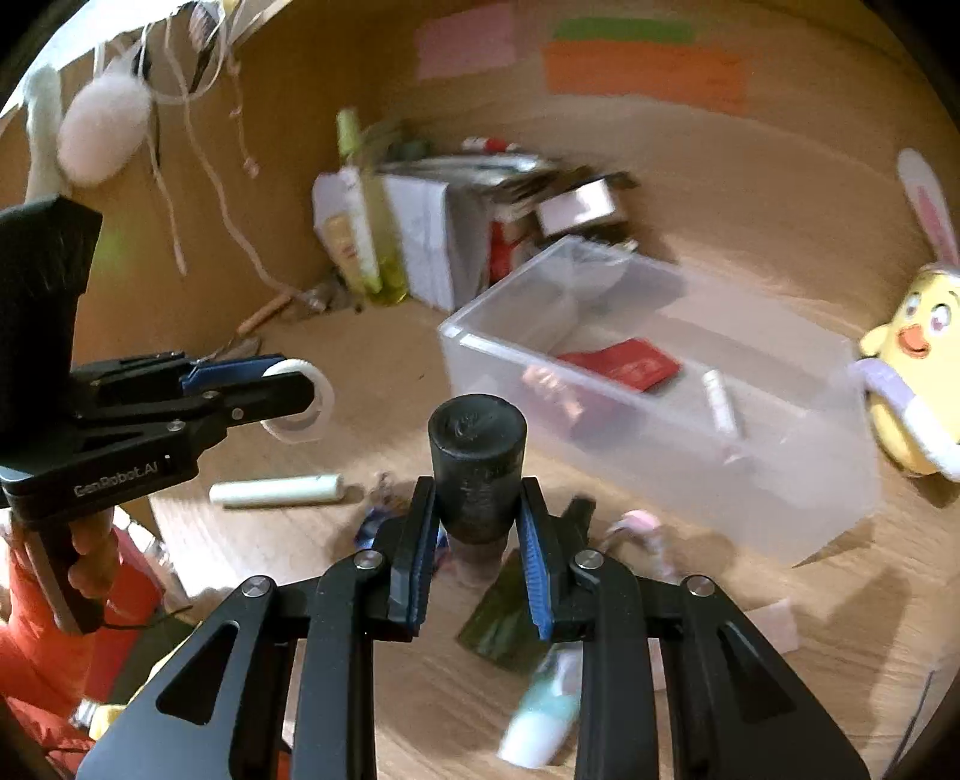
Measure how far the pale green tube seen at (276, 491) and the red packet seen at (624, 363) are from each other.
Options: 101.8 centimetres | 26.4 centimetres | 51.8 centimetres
26.4 centimetres
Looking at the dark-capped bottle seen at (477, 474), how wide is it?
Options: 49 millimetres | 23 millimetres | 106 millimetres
23 millimetres
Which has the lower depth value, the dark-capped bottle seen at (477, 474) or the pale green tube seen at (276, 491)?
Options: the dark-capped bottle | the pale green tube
the dark-capped bottle
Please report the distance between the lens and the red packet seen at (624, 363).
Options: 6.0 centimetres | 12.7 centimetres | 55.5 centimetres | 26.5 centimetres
26.5 centimetres
